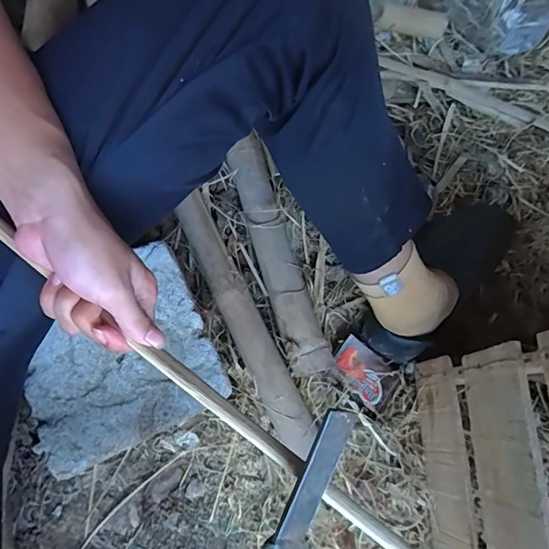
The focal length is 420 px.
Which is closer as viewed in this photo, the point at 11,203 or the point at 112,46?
the point at 11,203

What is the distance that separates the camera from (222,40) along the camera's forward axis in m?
0.296

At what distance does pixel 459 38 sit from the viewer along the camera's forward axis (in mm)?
766

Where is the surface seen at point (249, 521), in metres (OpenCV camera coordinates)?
(-0.031, 0.289, 0.516)

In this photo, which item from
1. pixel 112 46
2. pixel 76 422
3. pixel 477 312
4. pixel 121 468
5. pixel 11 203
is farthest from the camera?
pixel 477 312

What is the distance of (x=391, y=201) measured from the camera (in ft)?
1.420

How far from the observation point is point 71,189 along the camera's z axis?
0.275 m

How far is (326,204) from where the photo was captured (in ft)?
1.437

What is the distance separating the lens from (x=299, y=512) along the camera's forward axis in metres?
0.287

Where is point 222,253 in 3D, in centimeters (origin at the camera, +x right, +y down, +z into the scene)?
(-7.4, -3.0, 58.4)

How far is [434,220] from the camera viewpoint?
69.3cm

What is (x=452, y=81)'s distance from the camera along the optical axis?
70.3 cm

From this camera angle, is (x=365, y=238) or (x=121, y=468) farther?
(x=121, y=468)

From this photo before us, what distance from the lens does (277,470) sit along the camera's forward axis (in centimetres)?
52.8

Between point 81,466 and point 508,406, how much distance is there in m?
0.411

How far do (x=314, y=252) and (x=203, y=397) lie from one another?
1.238ft

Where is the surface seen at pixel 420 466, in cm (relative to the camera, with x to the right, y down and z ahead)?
(18.3, 24.0, 55.8)

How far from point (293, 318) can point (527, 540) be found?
308 millimetres

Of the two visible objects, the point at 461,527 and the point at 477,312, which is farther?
the point at 477,312

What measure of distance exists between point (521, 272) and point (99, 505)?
0.662 metres

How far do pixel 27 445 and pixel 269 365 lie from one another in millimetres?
301

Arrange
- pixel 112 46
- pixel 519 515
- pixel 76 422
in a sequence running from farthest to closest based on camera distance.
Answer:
pixel 76 422, pixel 519 515, pixel 112 46

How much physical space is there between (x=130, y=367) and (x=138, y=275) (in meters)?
0.182
